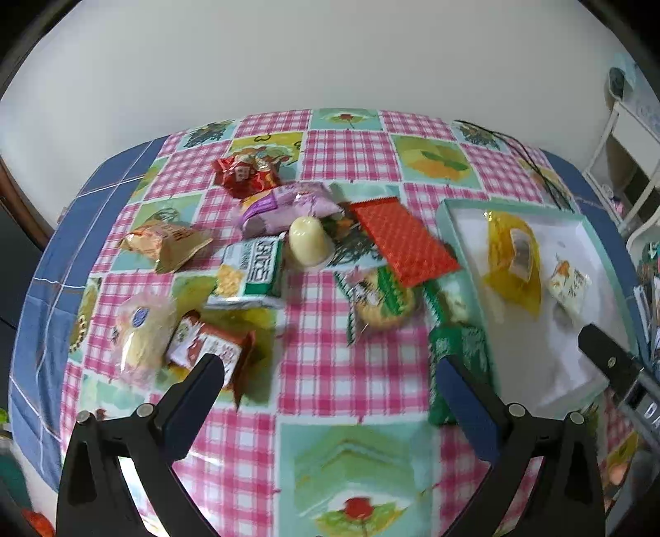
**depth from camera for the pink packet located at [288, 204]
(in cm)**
Approximately 22.3 cm.

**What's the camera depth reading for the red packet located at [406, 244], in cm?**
Approximately 20.6 cm.

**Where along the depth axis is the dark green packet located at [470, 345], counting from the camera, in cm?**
Approximately 16.2 cm.

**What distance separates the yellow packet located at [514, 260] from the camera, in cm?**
Approximately 17.1 cm.

